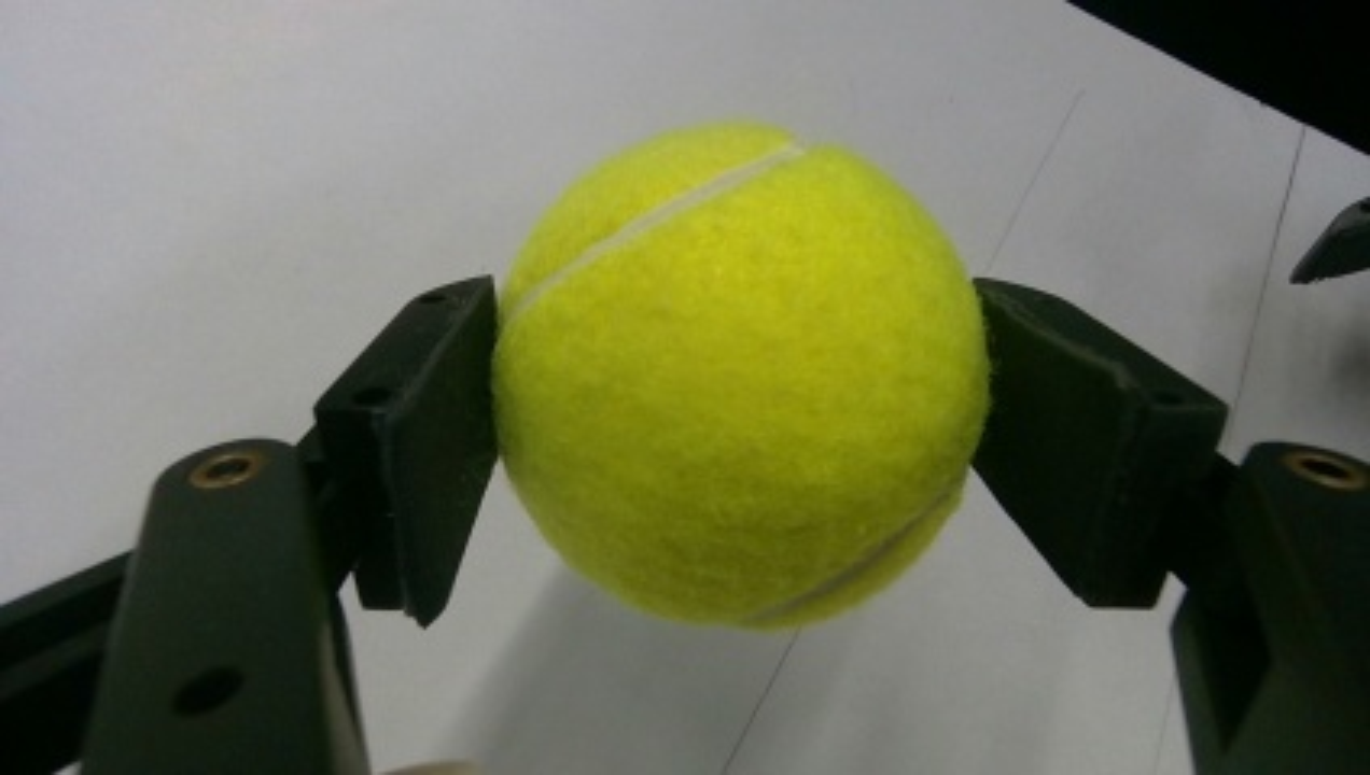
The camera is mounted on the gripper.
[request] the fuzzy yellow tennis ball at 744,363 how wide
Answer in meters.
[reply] That'd be about 0.065 meters.
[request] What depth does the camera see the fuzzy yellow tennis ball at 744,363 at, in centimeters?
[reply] I'd say 7.8 centimeters.
